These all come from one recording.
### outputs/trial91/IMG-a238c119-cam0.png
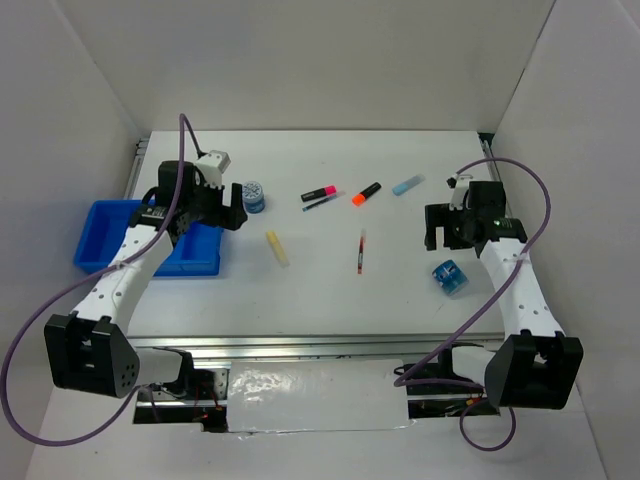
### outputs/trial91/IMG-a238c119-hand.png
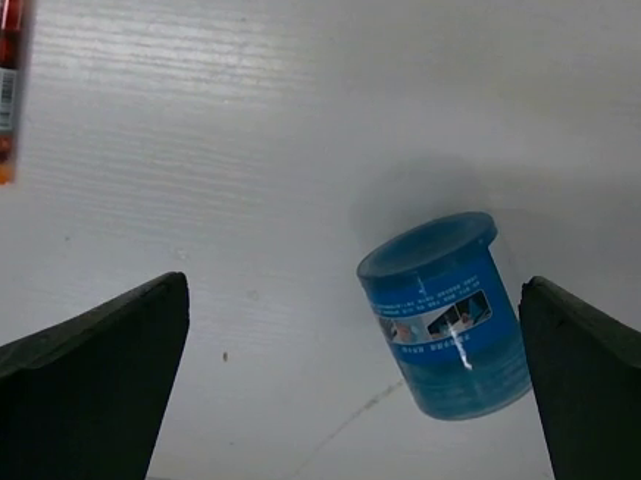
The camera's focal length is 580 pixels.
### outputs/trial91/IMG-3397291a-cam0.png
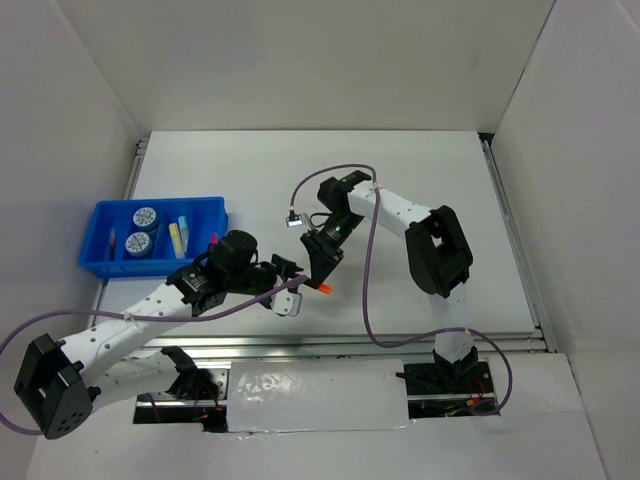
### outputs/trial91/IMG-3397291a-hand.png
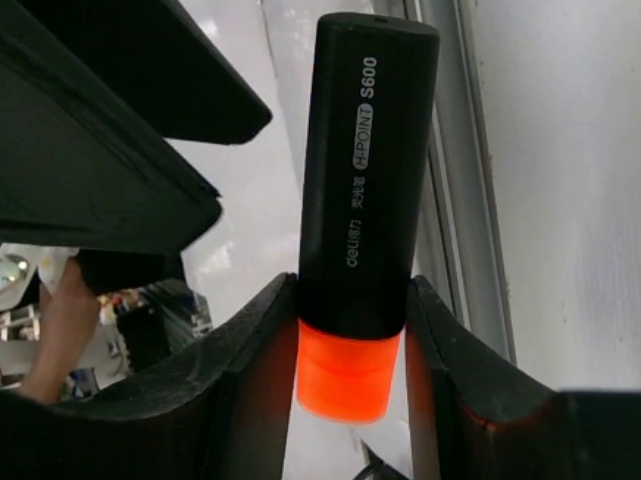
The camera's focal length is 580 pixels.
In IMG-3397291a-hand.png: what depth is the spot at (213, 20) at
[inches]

20.4

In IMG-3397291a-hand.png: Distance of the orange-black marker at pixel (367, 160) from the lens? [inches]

4.6

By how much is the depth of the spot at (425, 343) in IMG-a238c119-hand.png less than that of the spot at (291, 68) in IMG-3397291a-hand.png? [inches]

6.7

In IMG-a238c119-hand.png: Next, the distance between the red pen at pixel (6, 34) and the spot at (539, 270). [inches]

11.0

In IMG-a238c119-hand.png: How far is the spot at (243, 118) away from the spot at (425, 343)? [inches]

5.4

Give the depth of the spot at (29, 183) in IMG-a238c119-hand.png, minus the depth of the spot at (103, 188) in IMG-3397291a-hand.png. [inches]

8.2

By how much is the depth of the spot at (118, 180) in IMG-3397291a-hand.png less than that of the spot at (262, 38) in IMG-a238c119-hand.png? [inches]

6.9

